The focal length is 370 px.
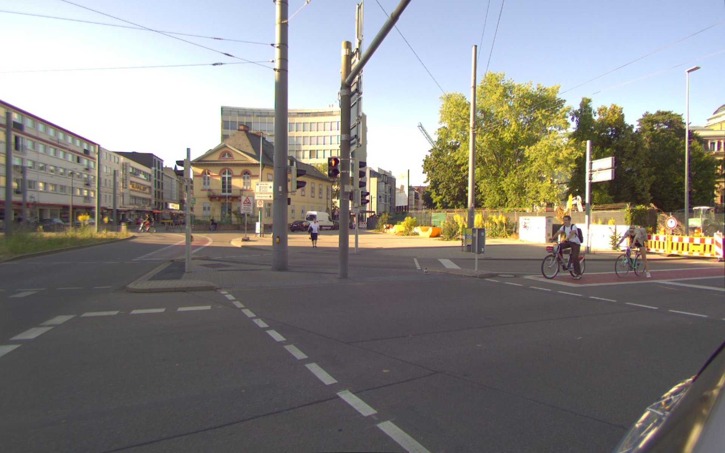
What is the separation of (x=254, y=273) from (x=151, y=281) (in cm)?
275

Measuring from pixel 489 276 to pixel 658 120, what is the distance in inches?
3253

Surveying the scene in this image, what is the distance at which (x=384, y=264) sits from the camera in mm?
13323

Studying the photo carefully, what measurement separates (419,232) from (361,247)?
18.0 meters

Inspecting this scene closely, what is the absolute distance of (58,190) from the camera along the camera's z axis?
203 ft

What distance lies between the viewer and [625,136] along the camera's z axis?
5315cm

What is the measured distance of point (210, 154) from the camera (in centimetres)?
5223

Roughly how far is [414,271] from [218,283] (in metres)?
5.56

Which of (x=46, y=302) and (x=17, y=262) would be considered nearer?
(x=46, y=302)

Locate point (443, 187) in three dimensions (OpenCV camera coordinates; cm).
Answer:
(1339, -515, 5851)

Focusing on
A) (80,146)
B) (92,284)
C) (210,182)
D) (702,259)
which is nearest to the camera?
(92,284)

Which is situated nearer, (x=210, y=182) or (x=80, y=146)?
(x=210, y=182)

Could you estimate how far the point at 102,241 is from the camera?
20.9 metres

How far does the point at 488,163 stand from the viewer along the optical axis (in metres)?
52.2

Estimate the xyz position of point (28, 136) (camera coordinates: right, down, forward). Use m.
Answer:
(-47.31, -11.79, 53.83)

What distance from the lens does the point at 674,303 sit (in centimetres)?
703

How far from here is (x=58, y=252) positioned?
15.3 m

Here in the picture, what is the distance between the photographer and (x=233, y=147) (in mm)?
51597

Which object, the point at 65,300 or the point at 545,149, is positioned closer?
the point at 65,300

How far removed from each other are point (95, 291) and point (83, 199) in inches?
3091

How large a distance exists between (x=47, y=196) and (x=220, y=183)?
30052mm

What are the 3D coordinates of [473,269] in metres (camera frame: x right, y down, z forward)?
(3.45, 1.35, 11.18)

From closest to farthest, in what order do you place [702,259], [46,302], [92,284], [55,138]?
[46,302] → [92,284] → [702,259] → [55,138]
